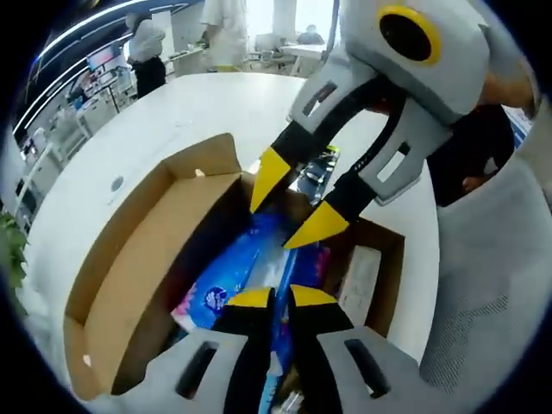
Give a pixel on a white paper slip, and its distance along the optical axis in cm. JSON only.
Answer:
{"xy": [358, 280], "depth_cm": 12.7}

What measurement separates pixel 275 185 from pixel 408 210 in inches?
9.94

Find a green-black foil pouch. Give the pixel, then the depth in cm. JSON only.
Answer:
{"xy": [315, 172], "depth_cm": 27.8}

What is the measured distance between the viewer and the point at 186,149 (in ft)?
0.60

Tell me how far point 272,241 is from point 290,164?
67mm

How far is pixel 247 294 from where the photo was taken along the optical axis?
0.09m

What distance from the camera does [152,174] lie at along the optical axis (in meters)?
0.21

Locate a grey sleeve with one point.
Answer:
(492, 285)

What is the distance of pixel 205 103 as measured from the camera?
17.60 inches

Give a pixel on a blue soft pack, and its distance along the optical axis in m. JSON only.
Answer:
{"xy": [220, 289], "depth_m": 0.109}

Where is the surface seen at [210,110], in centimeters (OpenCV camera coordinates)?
(-19.1, -25.2, 41.1)

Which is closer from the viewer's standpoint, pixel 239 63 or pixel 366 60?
pixel 366 60

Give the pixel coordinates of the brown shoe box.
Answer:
[142,272]

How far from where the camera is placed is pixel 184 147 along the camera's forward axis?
1.043ft

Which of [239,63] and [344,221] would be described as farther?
[239,63]

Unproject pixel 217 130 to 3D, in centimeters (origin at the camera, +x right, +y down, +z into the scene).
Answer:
(-13.9, -16.0, 35.1)

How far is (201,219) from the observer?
127 millimetres

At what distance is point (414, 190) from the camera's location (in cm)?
27.6

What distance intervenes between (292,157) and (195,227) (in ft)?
0.28

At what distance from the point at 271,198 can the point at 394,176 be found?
3.15 inches

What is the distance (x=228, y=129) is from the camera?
0.35 meters
